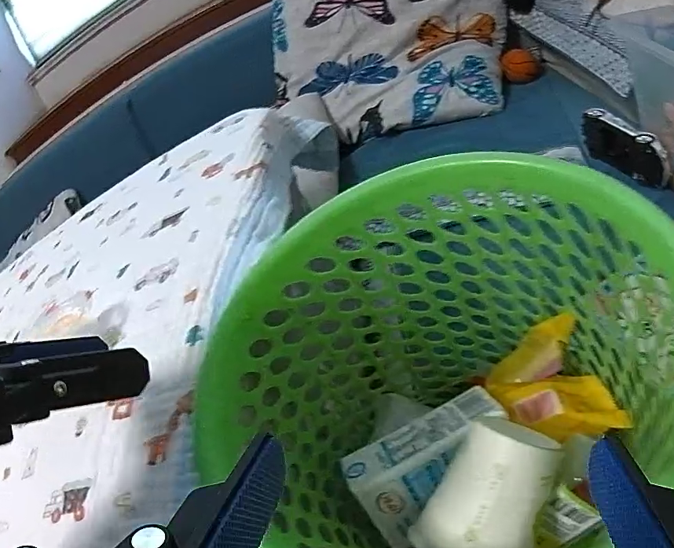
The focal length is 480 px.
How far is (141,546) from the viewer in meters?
0.07

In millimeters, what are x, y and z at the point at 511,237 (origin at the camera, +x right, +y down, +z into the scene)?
(116, -25, 309)

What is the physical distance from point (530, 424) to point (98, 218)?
1.882ft

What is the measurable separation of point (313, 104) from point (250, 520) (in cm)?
112.3

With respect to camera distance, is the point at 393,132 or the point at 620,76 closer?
the point at 620,76

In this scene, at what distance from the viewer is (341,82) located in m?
1.11

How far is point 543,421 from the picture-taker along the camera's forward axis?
290 millimetres

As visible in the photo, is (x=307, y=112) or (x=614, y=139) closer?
(x=614, y=139)

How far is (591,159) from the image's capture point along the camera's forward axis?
2.377 ft

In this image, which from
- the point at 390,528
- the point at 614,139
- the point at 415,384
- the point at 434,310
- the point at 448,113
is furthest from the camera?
the point at 448,113

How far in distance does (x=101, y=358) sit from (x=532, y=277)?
277 millimetres

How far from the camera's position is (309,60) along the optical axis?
112.1 cm

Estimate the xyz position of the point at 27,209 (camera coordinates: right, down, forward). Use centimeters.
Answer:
(-111.0, -24.3, 144.8)

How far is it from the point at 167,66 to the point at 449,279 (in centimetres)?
122.3

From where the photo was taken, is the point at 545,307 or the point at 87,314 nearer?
the point at 545,307

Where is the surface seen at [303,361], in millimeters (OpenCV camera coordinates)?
(-23, 57, 320)

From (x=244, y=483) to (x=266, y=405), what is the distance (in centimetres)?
18.9

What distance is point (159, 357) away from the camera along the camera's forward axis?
30.6 cm

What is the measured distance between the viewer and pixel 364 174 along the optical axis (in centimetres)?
100.4

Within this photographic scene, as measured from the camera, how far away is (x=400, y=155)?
992 mm

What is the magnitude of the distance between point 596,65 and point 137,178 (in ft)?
2.64

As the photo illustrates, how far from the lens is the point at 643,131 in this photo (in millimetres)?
617

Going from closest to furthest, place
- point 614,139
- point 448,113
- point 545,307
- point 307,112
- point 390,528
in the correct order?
point 390,528 → point 545,307 → point 614,139 → point 448,113 → point 307,112
